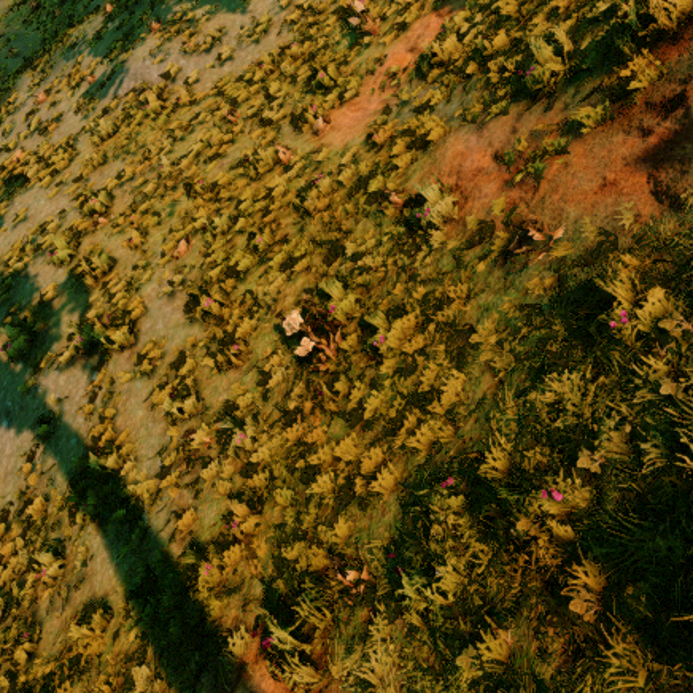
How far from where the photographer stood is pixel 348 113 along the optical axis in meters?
8.30

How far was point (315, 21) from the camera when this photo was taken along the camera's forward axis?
34.6ft

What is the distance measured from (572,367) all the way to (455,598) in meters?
1.67

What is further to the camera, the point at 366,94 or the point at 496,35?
the point at 366,94

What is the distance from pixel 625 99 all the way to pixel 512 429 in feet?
9.48

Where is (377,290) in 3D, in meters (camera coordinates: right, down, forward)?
(0.33, -0.65, 5.68)

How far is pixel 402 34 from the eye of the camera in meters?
8.78

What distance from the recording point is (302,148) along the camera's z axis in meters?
8.39

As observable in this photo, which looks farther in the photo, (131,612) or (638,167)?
(131,612)

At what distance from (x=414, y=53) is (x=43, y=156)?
9.78 metres

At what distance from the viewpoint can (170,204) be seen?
908cm

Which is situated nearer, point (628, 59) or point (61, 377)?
point (628, 59)

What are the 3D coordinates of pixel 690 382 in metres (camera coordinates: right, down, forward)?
(1.80, 0.17, 2.88)

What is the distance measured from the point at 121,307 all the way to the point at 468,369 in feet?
19.5

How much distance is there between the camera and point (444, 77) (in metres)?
6.86

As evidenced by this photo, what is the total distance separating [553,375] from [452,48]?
5720 millimetres

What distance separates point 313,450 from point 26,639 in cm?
421

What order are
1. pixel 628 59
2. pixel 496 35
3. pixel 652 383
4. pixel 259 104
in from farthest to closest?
pixel 259 104, pixel 496 35, pixel 628 59, pixel 652 383

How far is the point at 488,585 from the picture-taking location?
3.46 m

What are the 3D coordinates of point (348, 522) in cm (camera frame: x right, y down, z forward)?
(0, 143, 445)

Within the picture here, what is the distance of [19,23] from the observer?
751 inches

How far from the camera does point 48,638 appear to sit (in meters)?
6.08

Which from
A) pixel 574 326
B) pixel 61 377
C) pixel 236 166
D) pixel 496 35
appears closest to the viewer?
pixel 574 326
